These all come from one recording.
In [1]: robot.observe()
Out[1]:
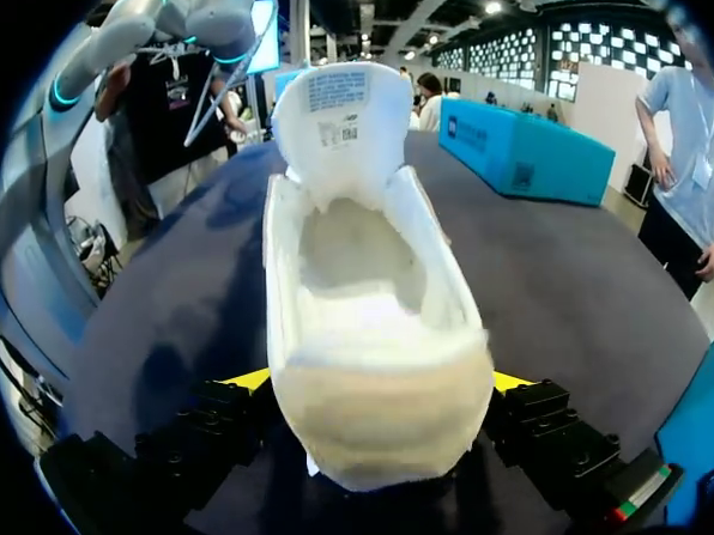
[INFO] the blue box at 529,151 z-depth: 11.9 inches
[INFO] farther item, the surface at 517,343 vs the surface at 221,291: the surface at 221,291
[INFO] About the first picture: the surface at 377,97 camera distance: 4.4 inches
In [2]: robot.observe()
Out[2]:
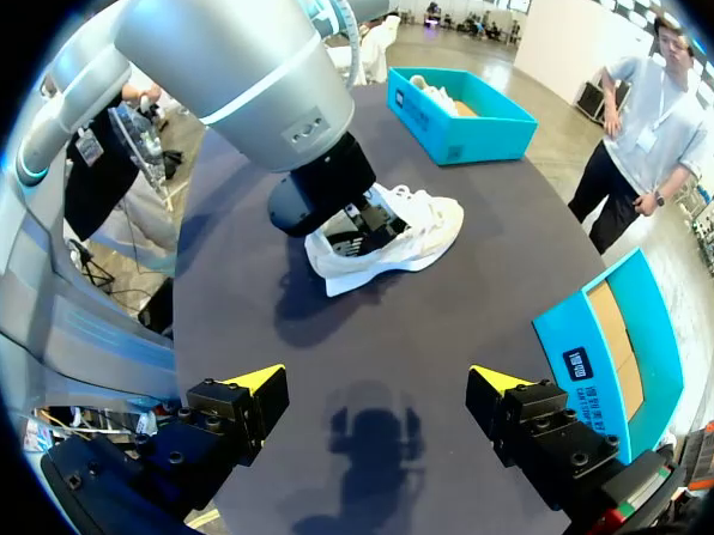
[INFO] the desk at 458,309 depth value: 15.2 inches
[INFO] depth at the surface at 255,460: 11.1 inches
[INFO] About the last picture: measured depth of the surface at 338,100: 5.7 inches
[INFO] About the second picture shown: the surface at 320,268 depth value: 14.0 inches
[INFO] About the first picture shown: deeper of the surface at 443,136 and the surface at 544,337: the surface at 443,136
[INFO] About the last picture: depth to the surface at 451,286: 16.0 inches
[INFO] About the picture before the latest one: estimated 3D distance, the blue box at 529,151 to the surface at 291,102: 15.0 inches
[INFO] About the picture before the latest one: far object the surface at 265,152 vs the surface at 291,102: the surface at 265,152
